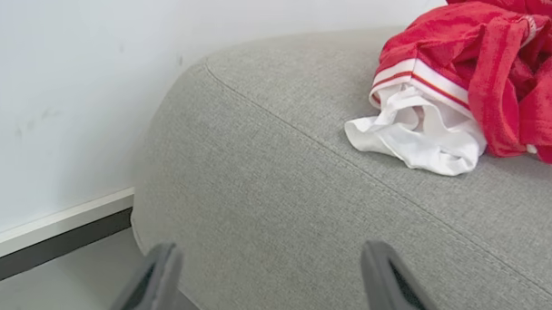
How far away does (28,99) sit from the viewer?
457mm

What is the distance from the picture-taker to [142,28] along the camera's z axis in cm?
52.9

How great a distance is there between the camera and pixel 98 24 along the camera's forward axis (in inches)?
18.96

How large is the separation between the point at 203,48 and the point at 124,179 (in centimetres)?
21.4

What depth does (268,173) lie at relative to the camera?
0.367 meters

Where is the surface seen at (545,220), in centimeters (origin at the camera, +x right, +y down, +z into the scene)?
(19.1, 4.7, 31.6)

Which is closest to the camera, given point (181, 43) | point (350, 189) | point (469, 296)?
point (469, 296)

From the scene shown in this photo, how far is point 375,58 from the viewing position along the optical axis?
0.470m

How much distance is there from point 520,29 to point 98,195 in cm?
51.9

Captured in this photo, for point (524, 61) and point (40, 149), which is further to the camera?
point (40, 149)

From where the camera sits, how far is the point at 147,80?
0.574m

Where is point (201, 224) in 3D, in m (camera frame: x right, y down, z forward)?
(-0.071, 0.065, 0.413)

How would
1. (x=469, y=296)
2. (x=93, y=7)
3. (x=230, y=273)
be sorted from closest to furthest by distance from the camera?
(x=469, y=296)
(x=230, y=273)
(x=93, y=7)

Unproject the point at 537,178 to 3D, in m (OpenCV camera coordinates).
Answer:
(0.203, 0.018, 0.350)

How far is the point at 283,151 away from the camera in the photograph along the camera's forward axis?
36.7 centimetres

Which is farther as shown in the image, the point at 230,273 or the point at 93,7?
the point at 93,7

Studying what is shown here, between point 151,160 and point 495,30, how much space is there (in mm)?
319

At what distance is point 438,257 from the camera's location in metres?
0.306

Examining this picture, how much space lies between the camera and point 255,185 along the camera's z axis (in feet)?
1.220

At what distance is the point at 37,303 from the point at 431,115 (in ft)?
1.624

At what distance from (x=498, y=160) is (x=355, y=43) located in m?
0.213

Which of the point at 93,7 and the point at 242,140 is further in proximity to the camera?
the point at 93,7

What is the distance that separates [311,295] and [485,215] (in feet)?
0.468
